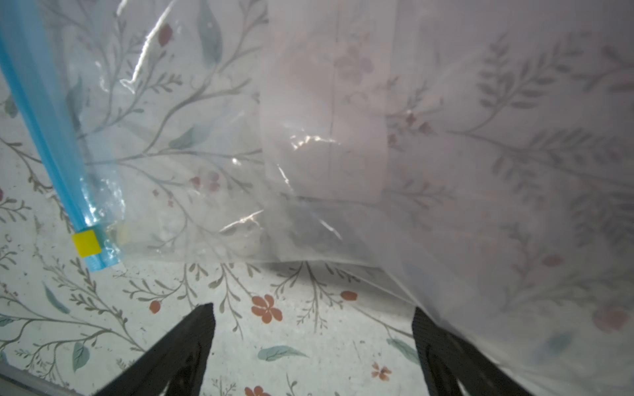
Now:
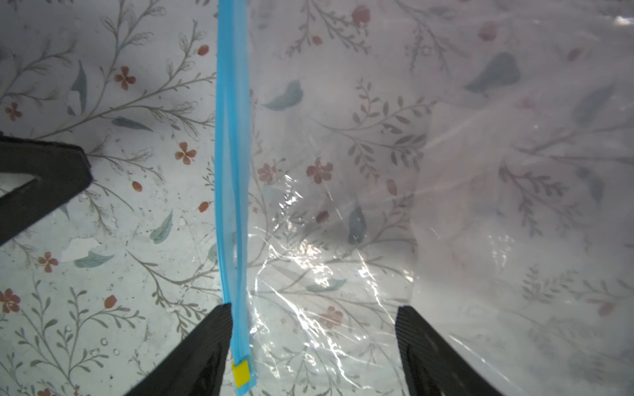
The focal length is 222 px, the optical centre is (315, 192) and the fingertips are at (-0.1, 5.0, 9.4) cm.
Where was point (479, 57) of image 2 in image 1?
out of view
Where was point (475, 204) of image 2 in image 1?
out of view
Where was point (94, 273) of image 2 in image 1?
out of view
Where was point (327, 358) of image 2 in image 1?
[212, 236]
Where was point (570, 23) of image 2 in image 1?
out of view
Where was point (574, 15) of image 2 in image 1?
out of view
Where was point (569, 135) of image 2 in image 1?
out of view
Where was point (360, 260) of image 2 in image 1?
[223, 90]
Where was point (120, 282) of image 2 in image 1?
[0, 171]
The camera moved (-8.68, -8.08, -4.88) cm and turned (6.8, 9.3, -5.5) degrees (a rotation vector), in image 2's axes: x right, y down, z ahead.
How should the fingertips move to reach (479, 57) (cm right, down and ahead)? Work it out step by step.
Same point in image 1: out of view, so can't triangulate
Estimated depth ~ 13.6 cm
Right of the camera ~ 10.1 cm
Down from the camera ~ -7.8 cm
Offset = (right, down, depth) - fingertips = (10.1, -7.8, 13.6) - (-0.1, 5.0, 9.4) = (10.2, -12.8, 4.2) cm
Between the fingers? no
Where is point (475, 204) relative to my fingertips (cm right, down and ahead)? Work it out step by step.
Same point in image 1: out of view, so can't triangulate
Estimated depth ~ 14.3 cm
Right of the camera = (x - centre x) * depth / focal length = (475 - 315) * 14.3 / 222 = 10.3 cm
Down from the camera = (y - centre y) * depth / focal length = (204 - 192) * 14.3 / 222 = 0.8 cm
Offset = (right, down, depth) - fingertips = (10.3, 0.8, 14.3) - (-0.1, 5.0, 9.4) = (10.4, -4.2, 4.9) cm
Between the fingers? no
